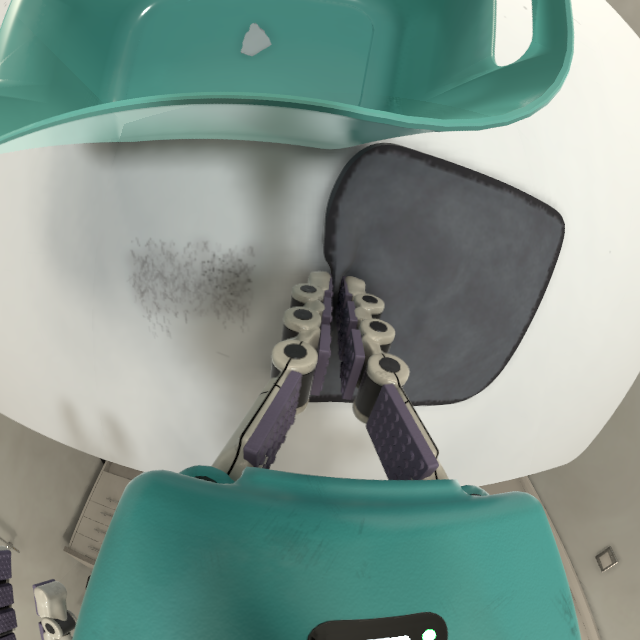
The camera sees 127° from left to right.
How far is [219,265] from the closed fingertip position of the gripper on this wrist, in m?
0.07

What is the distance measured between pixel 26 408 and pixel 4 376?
0.05 meters

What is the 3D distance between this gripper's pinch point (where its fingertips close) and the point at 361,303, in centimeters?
2.2

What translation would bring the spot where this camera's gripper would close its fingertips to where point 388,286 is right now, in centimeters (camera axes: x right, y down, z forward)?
(3.3, -1.3, 1.9)

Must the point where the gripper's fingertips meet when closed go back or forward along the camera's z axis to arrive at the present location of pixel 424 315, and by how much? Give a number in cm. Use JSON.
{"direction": "forward", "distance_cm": 2.6}

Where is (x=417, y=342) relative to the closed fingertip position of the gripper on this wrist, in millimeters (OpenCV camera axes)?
(57, 22, 35)

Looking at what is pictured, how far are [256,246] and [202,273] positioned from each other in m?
0.04

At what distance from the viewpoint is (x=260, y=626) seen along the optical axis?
0.02 meters

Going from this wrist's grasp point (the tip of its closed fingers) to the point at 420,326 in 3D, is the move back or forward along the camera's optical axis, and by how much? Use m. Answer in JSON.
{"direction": "forward", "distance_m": 0.030}

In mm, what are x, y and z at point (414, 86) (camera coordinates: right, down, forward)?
(39, -97, 88)

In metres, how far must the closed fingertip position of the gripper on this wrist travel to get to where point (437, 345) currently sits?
0.09

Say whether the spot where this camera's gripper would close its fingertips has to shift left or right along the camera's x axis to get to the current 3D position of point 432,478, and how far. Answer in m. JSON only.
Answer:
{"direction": "right", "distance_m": 0.023}

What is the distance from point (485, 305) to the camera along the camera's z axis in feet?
0.58

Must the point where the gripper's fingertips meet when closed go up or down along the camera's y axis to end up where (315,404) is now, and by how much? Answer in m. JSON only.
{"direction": "down", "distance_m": 0.071}

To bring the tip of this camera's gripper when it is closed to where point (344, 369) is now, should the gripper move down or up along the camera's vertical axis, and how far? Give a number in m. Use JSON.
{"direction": "down", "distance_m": 0.026}

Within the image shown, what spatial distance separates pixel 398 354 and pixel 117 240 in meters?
0.20

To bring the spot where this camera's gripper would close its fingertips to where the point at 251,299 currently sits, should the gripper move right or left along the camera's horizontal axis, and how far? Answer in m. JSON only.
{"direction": "left", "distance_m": 0.049}

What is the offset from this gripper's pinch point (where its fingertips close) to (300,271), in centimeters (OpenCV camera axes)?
(-1.9, -2.1, 1.5)

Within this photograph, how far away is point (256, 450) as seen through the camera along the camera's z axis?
6.0 centimetres

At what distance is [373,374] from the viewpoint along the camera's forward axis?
0.09 m
